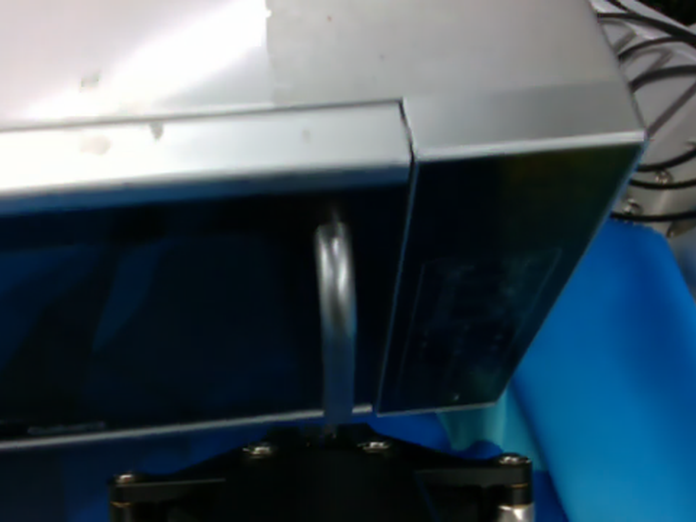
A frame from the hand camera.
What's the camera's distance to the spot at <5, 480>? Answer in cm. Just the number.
40.2
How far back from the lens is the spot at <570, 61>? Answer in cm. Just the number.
22.6
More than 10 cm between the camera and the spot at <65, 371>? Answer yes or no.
yes
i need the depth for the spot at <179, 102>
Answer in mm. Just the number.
213
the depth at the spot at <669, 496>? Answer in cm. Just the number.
39.0
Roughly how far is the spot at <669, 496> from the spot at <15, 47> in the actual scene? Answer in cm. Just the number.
40.6
